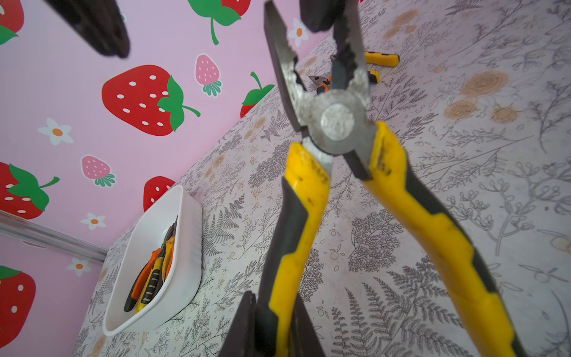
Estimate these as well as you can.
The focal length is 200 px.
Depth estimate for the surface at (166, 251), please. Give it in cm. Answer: I'd estimate 35.9cm.
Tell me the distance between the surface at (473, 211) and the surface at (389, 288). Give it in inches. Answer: My estimate is 3.7in.
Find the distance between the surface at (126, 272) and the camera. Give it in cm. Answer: I'd estimate 38.2cm.
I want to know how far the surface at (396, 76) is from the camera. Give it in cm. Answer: It's roughly 30.1cm from the lens.
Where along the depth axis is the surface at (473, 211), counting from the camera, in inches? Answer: Around 6.6in.
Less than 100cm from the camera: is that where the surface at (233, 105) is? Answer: yes
